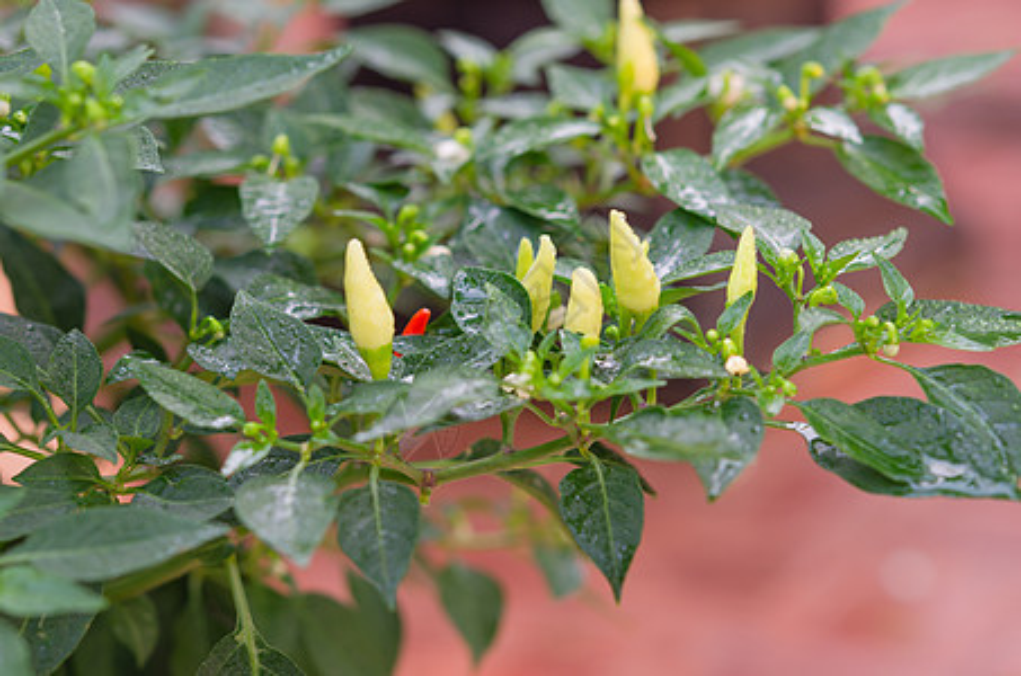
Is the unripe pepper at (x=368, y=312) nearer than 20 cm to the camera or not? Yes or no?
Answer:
No
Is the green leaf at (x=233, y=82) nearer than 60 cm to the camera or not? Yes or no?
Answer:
Yes
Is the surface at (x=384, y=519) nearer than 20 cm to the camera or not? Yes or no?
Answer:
No
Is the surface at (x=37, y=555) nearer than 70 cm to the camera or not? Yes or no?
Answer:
Yes
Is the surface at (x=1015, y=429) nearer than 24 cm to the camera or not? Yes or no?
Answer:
No
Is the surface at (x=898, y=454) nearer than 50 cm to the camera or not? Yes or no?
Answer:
Yes
